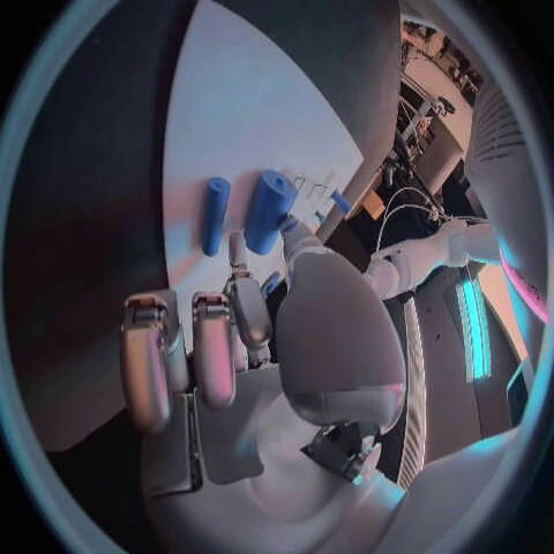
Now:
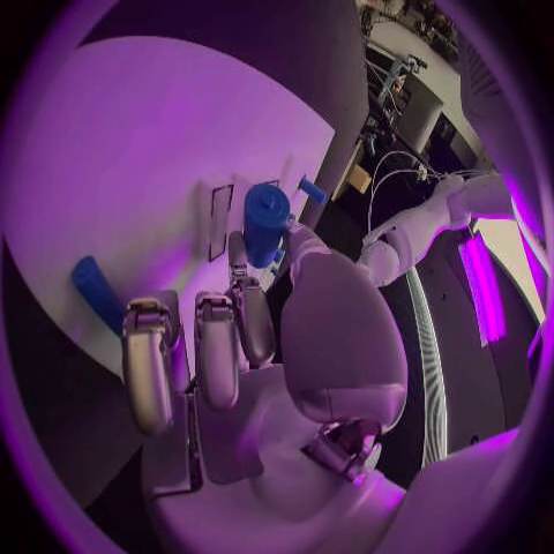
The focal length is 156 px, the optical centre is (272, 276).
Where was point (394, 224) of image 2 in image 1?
[399, 248]
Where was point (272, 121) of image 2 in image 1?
[331, 143]
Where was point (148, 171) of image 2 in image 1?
[269, 144]
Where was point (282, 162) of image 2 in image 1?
[327, 172]
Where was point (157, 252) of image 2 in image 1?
[248, 201]
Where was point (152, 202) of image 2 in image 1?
[262, 165]
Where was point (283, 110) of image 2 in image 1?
[338, 137]
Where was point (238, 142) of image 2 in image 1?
[311, 150]
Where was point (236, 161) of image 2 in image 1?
[306, 162]
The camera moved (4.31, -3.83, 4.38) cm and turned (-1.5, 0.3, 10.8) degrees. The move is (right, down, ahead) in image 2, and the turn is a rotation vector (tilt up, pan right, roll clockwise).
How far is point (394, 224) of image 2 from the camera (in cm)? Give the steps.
Same point in image 1: (399, 248)
Lens distortion: too large to triangulate
Estimated depth ≈ 28.8 cm
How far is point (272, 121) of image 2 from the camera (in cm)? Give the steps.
Same point in image 1: (331, 143)
Lens distortion: too large to triangulate
Estimated depth ≈ 10.6 cm
